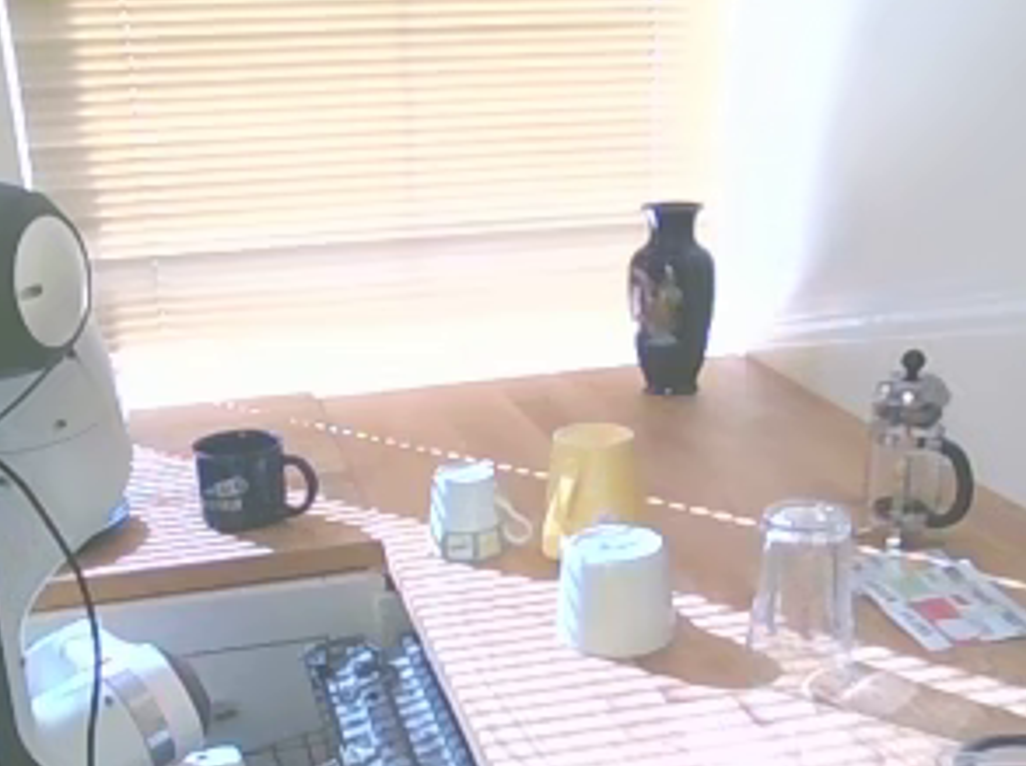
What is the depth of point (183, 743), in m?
1.015
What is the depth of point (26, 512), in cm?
86.9
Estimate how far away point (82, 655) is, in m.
1.041
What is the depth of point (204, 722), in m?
1.025
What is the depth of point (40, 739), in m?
0.951
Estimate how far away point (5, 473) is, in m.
0.858
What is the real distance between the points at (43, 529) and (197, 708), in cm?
20.1
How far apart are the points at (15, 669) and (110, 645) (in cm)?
13.4
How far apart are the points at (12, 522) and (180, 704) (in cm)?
20.2
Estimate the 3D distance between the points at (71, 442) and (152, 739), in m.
0.243
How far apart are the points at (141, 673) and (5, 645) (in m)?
0.123
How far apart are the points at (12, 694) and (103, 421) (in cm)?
19.7
